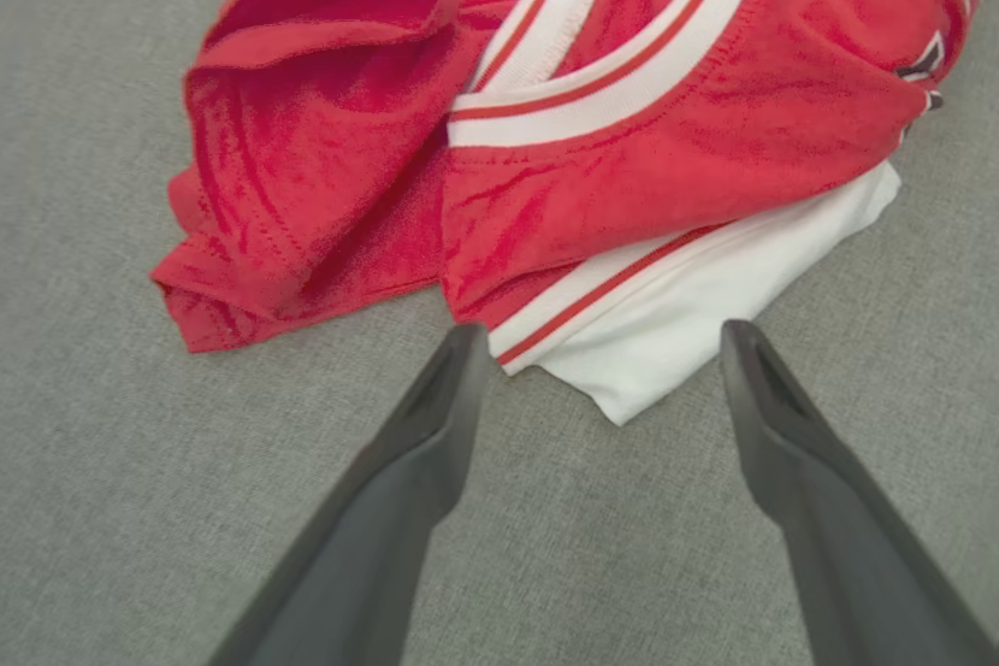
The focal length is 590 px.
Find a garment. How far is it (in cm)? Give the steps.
Position in the image: (696, 83)
Edges: (196, 154), (888, 154)
Apparent size = 888 - 196 = 692 px
True size ≈ 20.2 cm
Depth = focal length · true size / apparent size = 590 · 20.2 / 692 = 17.2 cm
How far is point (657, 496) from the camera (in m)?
0.198
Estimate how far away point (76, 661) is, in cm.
18.3
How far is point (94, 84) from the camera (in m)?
0.226
